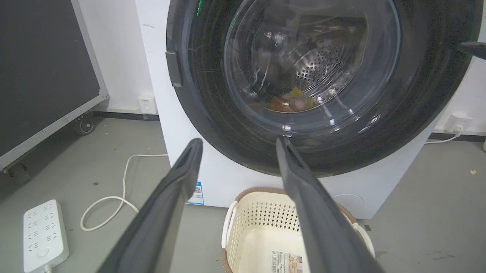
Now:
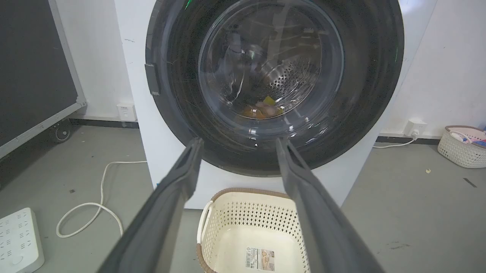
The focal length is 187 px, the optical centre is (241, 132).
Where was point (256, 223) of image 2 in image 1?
[282, 224]
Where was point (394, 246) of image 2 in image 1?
[435, 256]
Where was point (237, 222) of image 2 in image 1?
[262, 223]
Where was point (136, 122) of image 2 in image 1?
[156, 114]
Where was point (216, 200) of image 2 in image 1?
[240, 200]
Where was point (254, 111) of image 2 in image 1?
[286, 104]
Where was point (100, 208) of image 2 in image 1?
[122, 202]
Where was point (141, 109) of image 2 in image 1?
[161, 101]
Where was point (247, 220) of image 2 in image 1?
[273, 221]
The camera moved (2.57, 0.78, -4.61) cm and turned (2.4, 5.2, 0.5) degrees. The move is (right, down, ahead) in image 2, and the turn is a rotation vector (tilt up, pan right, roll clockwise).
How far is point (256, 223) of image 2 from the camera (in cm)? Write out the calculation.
Same point in image 1: (282, 224)
Lens distortion: small
Corrected for the turn = (282, 224) rotated by (-2.4, -5.2, -0.5) degrees = (266, 232)
Parallax in x = 266 - 256 = 10 px
Pixels from centre = 266 - 241 = 25 px
Depth = (focal length × move right - pixels from centre × move ahead) / parallax = (187 × 2.57 - 25 × (-4.61)) / 10 = (480.59 - (-115.25)) / 10 = 595.84 / 10 = 59.6 cm
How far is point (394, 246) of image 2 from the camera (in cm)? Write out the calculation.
Same point in image 1: (435, 256)
Lens distortion: too large to triangulate
Depth by eye ≈ 58.1 cm
